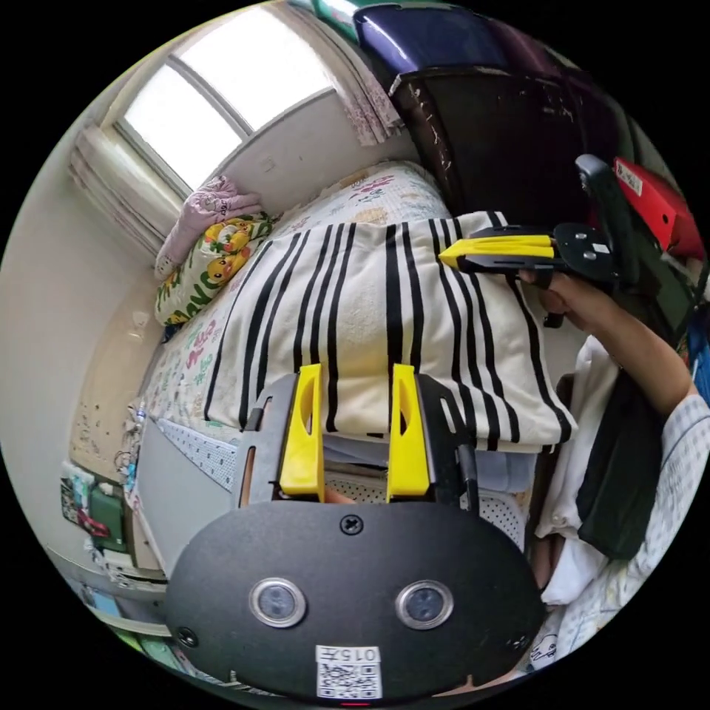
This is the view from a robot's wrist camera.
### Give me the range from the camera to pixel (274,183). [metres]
It's about 1.119 metres away.

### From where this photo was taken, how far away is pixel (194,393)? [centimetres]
63.3 centimetres or so.

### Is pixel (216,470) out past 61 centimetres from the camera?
No.

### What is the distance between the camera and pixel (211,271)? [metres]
It's roughly 0.972 metres from the lens.

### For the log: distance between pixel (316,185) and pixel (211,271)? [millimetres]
roughly 939 millimetres

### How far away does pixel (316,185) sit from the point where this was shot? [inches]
Approximately 45.2 inches.

